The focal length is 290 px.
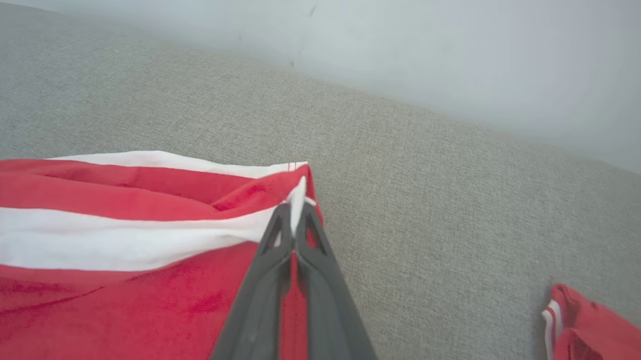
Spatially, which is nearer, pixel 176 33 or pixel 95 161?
pixel 95 161

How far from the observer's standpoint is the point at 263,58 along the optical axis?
484 millimetres

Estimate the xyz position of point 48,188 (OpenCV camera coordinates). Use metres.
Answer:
(-0.179, 0.005, 0.172)

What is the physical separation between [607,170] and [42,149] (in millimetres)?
534

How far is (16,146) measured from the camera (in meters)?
0.22

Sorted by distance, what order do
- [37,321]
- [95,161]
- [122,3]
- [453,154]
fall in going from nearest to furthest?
[37,321] → [95,161] → [453,154] → [122,3]

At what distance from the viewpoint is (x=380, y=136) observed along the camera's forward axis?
10.77 inches

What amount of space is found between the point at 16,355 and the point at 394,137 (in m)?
0.31

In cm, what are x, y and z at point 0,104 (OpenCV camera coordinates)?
(-30.7, -7.4, 24.9)

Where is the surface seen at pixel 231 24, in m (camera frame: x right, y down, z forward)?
(-0.140, -0.244, 0.454)

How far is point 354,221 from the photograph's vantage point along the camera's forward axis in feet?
0.70

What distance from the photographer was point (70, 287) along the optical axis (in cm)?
15.0

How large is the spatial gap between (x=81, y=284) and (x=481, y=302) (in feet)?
0.83

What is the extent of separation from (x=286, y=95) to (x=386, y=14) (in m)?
0.19

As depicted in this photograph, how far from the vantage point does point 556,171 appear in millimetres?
280

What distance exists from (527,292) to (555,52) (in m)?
0.31

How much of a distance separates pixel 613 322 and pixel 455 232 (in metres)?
0.11

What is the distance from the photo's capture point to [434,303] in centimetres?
18.6

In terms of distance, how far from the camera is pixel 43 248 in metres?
0.15

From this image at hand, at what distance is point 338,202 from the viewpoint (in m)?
0.22

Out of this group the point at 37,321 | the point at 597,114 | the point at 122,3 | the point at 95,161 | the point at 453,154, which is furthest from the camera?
the point at 122,3

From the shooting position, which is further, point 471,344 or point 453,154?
point 453,154

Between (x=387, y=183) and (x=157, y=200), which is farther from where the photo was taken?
(x=387, y=183)
